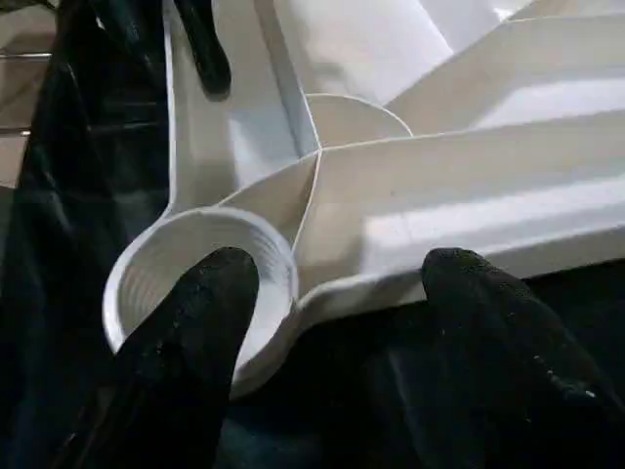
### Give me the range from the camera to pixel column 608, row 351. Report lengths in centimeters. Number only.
14.3

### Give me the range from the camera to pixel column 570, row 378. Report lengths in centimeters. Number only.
6.1

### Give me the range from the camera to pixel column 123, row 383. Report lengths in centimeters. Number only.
5.8

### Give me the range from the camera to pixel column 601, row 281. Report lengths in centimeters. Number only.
15.8

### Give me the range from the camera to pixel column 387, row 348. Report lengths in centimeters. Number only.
13.8

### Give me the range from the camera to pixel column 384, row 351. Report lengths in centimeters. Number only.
13.7

